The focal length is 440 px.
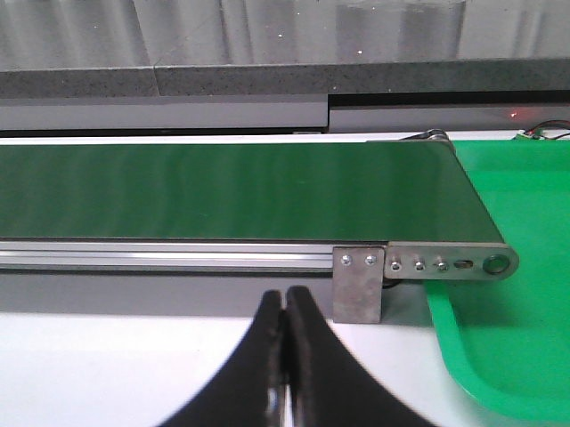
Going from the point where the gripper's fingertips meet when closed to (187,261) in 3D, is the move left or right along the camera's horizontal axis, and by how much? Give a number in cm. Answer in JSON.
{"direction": "left", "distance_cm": 6.7}

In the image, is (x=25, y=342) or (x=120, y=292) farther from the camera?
(x=120, y=292)

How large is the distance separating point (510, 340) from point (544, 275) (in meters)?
0.08

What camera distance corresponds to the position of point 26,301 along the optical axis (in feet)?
1.14

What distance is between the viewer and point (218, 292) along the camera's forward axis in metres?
0.35

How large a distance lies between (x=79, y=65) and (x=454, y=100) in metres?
0.48

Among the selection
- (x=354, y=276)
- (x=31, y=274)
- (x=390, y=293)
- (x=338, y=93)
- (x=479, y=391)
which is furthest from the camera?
(x=338, y=93)

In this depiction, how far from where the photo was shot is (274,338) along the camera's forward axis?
0.285ft

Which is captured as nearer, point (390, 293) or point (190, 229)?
point (190, 229)

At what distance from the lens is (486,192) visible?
0.45m

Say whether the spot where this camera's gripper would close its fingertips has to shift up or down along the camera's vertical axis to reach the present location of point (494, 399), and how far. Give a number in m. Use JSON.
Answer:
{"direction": "down", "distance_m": 0.070}

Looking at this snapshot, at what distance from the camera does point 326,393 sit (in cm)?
6.8

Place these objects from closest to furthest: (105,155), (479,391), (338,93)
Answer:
(479,391)
(105,155)
(338,93)

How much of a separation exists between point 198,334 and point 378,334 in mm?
127

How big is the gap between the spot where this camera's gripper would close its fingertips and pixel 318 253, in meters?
0.17

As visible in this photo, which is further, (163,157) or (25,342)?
(163,157)

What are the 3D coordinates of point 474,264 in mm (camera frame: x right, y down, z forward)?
(120, 38, 276)

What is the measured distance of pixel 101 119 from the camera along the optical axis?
1.975 ft

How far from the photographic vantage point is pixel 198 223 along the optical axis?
0.31 meters

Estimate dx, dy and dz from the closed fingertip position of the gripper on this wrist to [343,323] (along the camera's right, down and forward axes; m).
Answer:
(0.041, 0.055, 0.200)

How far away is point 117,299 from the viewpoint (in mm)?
346

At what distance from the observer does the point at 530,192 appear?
445 mm

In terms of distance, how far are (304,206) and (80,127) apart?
0.43 metres

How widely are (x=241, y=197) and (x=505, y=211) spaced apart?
0.26 meters

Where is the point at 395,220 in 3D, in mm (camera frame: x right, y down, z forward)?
(78, 12, 300)

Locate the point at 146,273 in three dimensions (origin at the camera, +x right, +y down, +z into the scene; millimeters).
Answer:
(-112, 58, 363)

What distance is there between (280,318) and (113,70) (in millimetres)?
536
